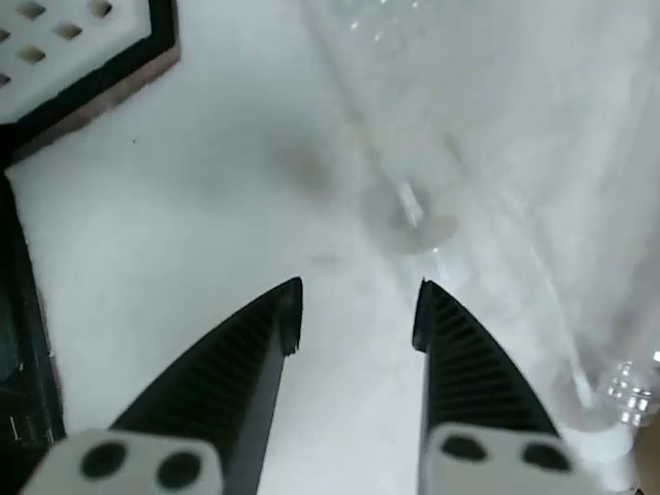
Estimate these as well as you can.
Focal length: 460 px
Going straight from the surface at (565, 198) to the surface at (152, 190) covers 15.8 centimeters.
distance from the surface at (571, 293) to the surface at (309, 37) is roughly 14.1 centimeters
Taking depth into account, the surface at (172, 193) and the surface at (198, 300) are 4.3 centimeters apart.
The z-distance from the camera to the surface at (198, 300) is 18.6 centimeters.
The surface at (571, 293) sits 18.7 centimeters from the camera.
